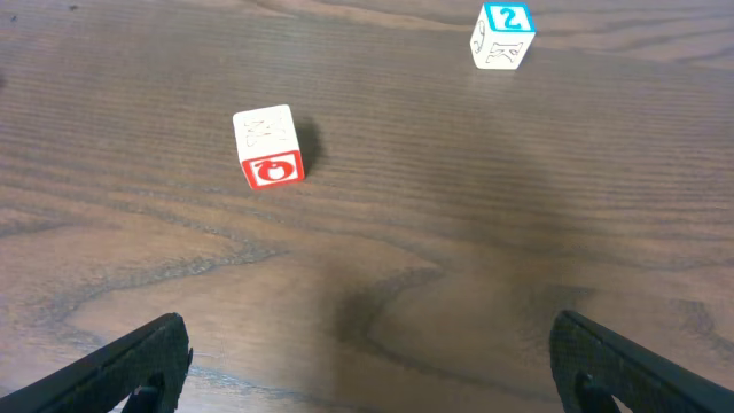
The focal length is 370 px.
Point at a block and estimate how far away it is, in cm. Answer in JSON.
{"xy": [502, 34], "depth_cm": 23.2}
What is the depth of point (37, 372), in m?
0.16
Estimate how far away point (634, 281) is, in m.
0.19
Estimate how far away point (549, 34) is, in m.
0.28
